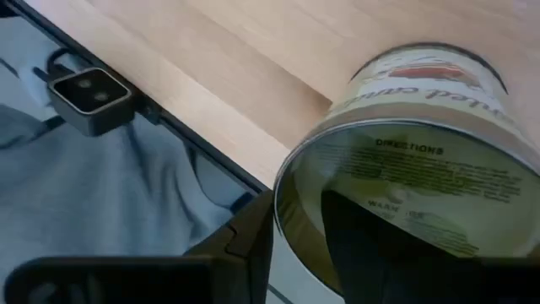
Question: Which object has the greater depth, the pale greenish-gold can near [405, 160] or point [285, 76]?
Answer: point [285, 76]

Question: Would point [405, 104] be farther from the viewpoint than point [208, 106]? True or false?
Answer: false

Question: Report the depth value at point [378, 226]. In inches, please. No need to be exact.
Answer: 3 inches

Question: Which has more distance from the camera: point [375, 238] or point [303, 199]?
Answer: point [303, 199]

Question: How far does point [348, 160] lie from the point of view of this shot (inches)? No need to be exact.
Answer: 4 inches

